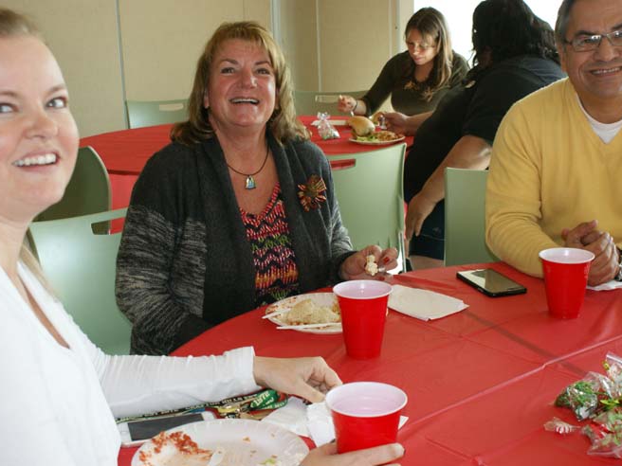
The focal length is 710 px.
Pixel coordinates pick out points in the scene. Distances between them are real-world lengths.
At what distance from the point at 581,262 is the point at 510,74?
1.65 m

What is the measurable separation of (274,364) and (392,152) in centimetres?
184

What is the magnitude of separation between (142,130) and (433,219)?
78.0 inches

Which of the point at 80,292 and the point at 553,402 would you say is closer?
the point at 553,402

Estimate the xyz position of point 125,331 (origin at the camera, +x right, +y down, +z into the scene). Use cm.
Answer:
(-56, 30, 211)

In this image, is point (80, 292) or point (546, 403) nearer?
point (546, 403)

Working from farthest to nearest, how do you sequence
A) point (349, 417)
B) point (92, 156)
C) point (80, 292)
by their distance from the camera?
point (92, 156)
point (80, 292)
point (349, 417)

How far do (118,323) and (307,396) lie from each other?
106 centimetres

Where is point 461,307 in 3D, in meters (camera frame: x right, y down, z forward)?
(0.33, 0.16, 1.55)

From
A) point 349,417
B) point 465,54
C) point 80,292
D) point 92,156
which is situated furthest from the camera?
point 465,54

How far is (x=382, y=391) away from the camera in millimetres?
896

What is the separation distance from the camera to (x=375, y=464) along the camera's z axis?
0.85 metres

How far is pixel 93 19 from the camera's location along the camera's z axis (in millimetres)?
5704

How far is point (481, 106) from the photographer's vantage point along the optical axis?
9.89ft

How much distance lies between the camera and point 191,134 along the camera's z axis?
2105mm

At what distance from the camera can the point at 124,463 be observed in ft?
3.38

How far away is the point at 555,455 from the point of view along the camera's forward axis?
3.28ft

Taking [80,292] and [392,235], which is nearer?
[80,292]

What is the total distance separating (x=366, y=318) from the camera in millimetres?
1300

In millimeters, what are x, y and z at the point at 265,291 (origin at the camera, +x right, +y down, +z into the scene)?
(-130, 168, 2029)

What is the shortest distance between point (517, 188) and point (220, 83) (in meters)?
0.92

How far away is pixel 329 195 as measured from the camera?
7.41ft

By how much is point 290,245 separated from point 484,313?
69 cm
